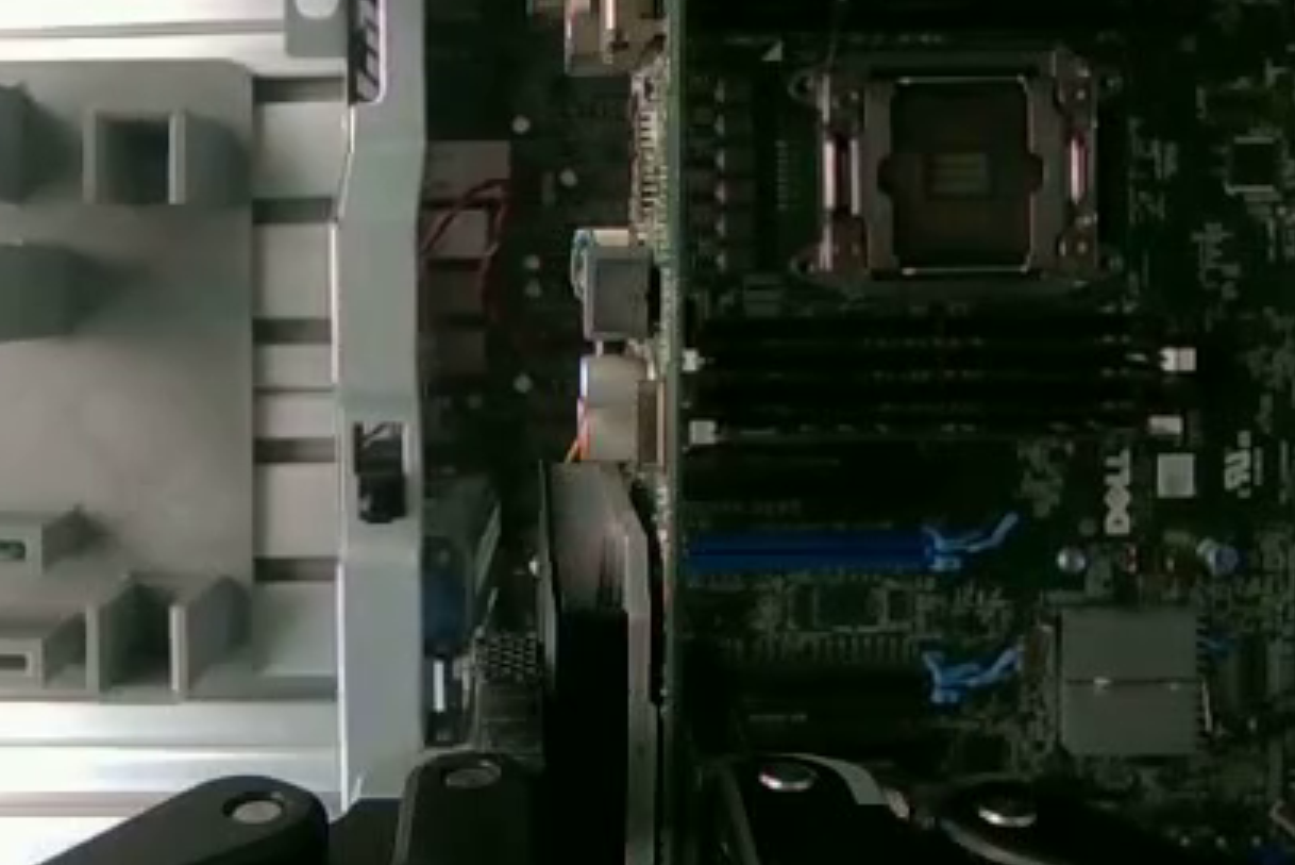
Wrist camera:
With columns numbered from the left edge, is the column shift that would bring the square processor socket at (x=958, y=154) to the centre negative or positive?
Negative.
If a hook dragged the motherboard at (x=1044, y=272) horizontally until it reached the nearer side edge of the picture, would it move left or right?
Right.
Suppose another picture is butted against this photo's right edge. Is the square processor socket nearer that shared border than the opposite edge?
Yes.
